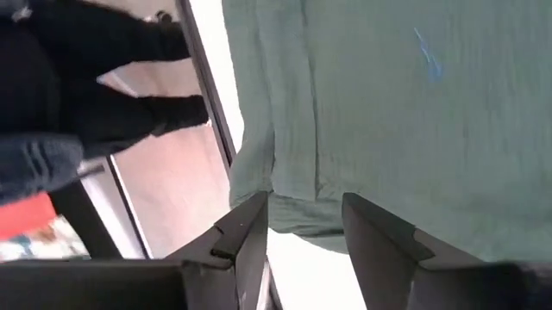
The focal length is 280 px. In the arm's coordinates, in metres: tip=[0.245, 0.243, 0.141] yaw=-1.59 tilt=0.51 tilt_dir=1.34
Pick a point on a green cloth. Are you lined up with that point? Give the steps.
Green cloth: at (392, 133)
Where the gripper would land: (372, 142)
Offset right in the image ≈ 0.015 m
Offset up in the image ≈ 0.009 m
Image right, in the arm's axes = (cos(yaw), sin(yaw)) = (cos(-1.59), sin(-1.59)) = (-0.019, -1.000)
Image up, in the arm's axes = (-sin(yaw), cos(yaw)) = (1.000, -0.019)
Move = offset right × image right + offset up × image up = 0.015 × (-0.019, -1.000) + 0.009 × (1.000, -0.019) = (0.009, -0.015) m
New position = tip + move = (0.245, 0.243) + (0.009, -0.015) = (0.254, 0.228) m
Distance to move = √(0.009² + (-0.015)²) = 0.017 m
Lined up (within 0.02 m)? 0.017 < 0.02, so yes
